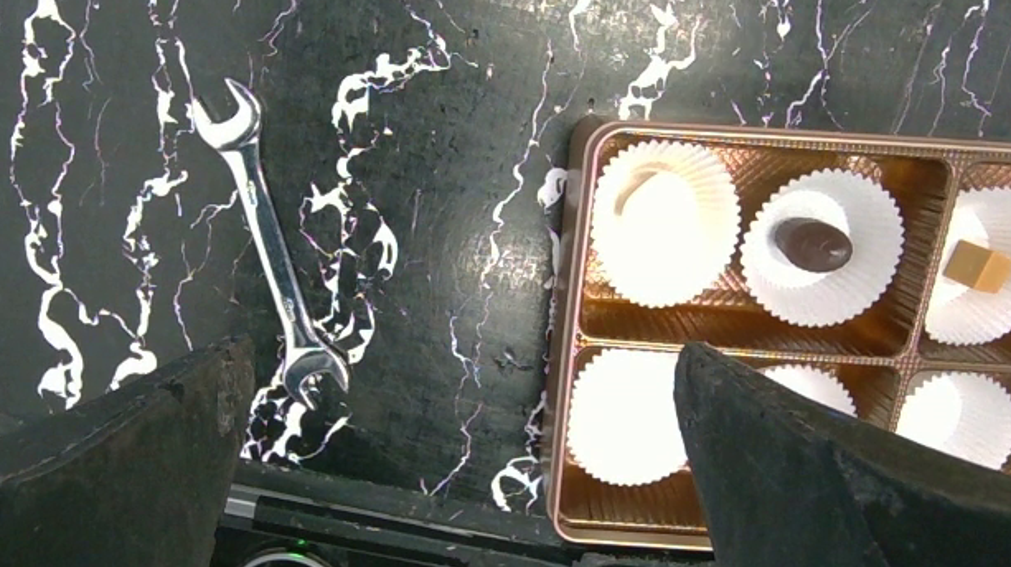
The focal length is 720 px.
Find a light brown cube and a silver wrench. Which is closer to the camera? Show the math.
Light brown cube: pixel (977, 267), depth ≈ 34.1 cm
Silver wrench: pixel (312, 361), depth ≈ 38.2 cm
Compare the depths: 34.1 < 38.2
Closer to the camera: light brown cube
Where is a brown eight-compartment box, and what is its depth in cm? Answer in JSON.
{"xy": [876, 350], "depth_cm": 33.1}
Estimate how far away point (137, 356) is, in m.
0.382
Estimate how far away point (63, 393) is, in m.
0.389
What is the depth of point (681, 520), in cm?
35.6
